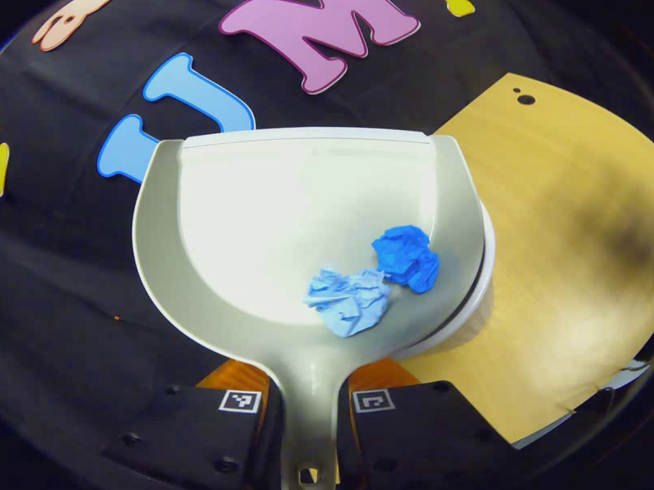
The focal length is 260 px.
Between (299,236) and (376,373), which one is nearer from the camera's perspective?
(376,373)

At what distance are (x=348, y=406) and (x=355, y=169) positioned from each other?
5.22 inches

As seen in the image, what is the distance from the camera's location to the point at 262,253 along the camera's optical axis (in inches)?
5.29

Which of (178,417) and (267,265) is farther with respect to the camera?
(267,265)

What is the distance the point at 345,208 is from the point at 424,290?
6.6 centimetres

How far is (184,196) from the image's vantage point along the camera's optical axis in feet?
0.43

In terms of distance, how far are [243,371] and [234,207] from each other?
9.6 cm

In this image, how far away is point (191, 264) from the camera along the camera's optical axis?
0.424 ft

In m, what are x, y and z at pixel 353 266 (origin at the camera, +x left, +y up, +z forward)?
(-0.015, -0.013, 0.139)

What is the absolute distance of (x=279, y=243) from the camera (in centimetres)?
13.6

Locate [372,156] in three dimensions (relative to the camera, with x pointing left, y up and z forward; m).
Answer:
(-0.027, 0.058, 0.141)

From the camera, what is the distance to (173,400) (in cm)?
6.0

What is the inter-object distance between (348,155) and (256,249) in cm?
7.9

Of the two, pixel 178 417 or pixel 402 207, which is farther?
pixel 402 207

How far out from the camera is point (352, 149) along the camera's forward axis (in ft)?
0.45

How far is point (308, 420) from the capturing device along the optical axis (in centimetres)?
8.5

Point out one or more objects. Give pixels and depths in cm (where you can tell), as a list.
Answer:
- pale grey dustpan [273,211]: 13.7 cm
- white garbage bin [485,260]

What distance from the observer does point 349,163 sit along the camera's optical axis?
0.14m
